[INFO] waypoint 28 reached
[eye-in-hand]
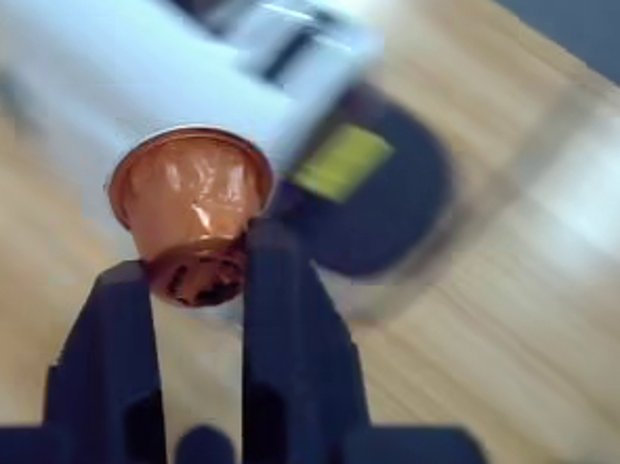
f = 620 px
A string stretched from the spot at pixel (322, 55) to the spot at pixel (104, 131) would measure 131 millimeters.
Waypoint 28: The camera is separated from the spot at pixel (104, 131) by 327 millimeters.
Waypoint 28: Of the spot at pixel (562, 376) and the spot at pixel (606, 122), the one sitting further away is the spot at pixel (606, 122).
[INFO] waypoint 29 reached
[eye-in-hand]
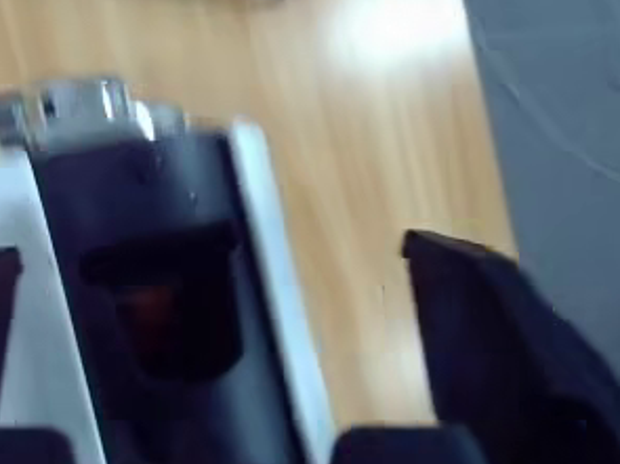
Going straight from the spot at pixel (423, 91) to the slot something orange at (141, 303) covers 393 millimeters.
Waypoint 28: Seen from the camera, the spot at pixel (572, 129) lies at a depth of 586 millimeters.
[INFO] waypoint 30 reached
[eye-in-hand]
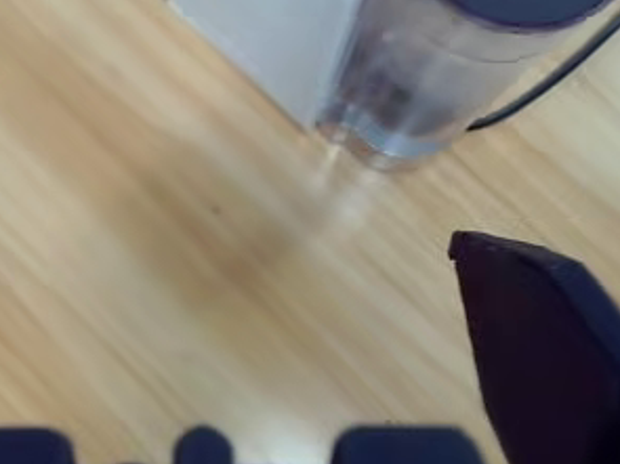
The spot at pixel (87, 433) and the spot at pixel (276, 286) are 141 millimeters apart.
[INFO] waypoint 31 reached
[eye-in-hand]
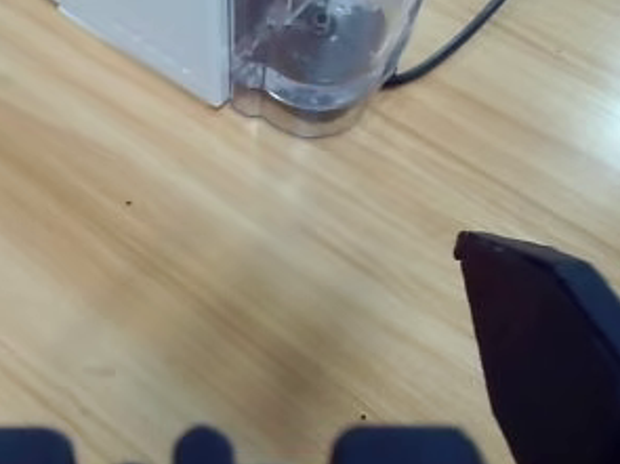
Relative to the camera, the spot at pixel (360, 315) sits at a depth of 310 millimeters.
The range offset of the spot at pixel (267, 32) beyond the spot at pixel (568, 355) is 200 millimeters.
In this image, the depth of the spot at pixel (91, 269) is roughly 304 millimeters.
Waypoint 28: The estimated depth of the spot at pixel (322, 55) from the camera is 265 millimeters.
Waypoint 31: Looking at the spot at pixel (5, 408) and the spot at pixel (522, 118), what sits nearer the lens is the spot at pixel (5, 408).
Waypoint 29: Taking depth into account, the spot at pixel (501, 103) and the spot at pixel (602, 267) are 523 millimeters apart.
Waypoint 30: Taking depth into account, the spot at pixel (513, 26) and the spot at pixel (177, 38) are 231 millimeters apart.
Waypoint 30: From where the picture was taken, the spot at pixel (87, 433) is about 340 millimeters away.
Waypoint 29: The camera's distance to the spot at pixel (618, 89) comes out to 1926 millimeters.
